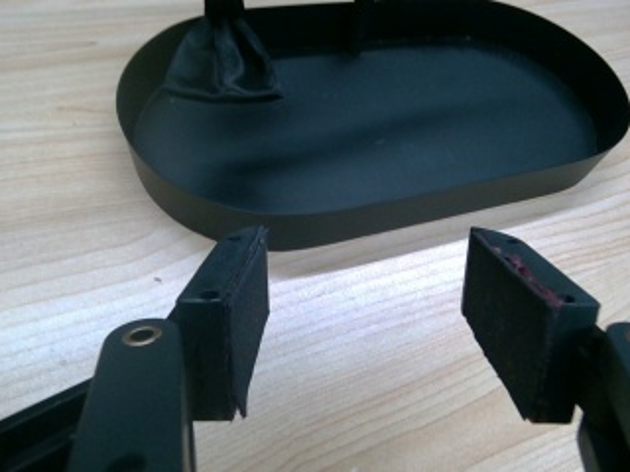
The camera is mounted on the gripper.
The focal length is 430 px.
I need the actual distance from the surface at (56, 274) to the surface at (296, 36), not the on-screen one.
I get 19.7 cm.

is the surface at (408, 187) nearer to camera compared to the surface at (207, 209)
no

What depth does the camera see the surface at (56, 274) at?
The camera is 18.2 cm from the surface at (56, 274).

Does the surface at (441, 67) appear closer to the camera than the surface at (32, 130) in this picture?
no

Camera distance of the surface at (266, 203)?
Roughly 21.3 cm.

